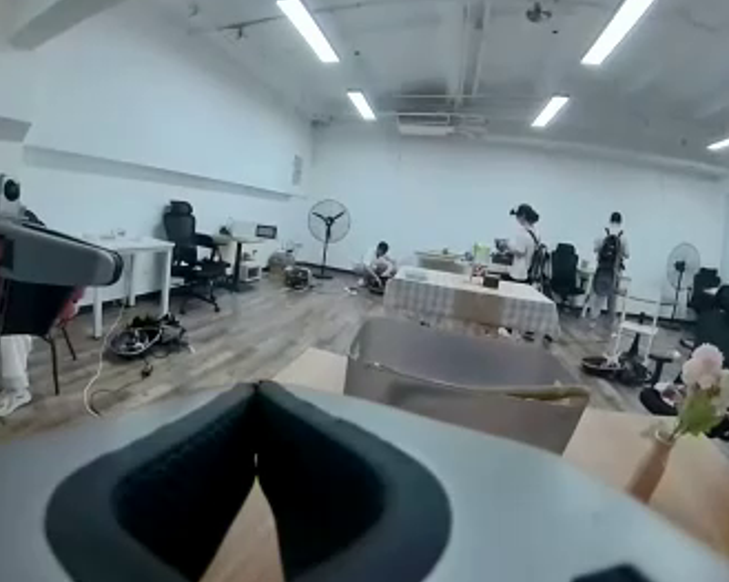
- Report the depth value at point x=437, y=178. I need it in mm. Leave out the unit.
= 5893
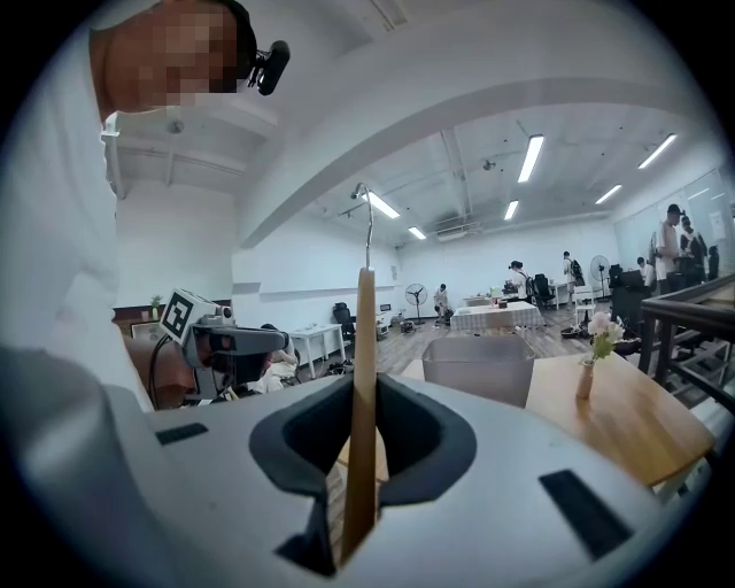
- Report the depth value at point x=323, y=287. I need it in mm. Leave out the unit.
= 3541
